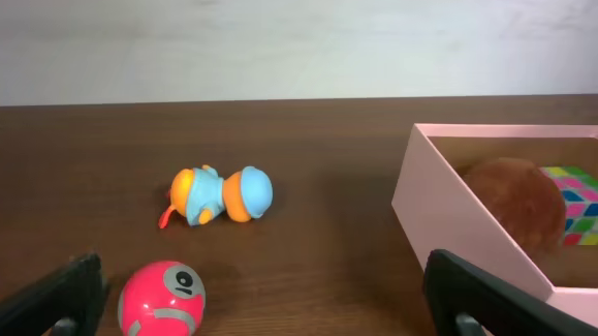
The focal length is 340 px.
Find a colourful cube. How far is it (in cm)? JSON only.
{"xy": [575, 184], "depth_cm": 32.3}
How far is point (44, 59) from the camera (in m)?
0.556
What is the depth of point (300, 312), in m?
0.266
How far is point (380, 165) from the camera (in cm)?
44.8
